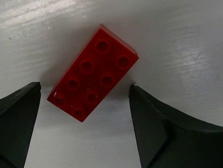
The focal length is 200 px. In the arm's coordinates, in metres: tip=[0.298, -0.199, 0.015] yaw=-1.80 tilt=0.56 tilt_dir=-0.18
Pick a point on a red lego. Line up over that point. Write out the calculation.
Red lego: at (94, 72)
Spot straight below the gripper: (83, 88)
Offset right in the image ~ 0.009 m
Offset up in the image ~ 0.019 m
Image right, in the arm's axes = (cos(yaw), sin(yaw)) = (cos(-1.80), sin(-1.80)) = (-0.227, -0.974)
Image up, in the arm's axes = (-sin(yaw), cos(yaw)) = (0.974, -0.227)
Move = offset right * image right + offset up * image up = 0.009 * (-0.227, -0.974) + 0.019 * (0.974, -0.227) = (0.016, -0.013) m
Goal = tip + move = (0.298, -0.199) + (0.016, -0.013) = (0.314, -0.212) m
Length of the move = sqrt(0.016**2 + (-0.013)**2) = 0.021 m
Already lined up (within 0.02 m)? 0.021 >= 0.02, so no
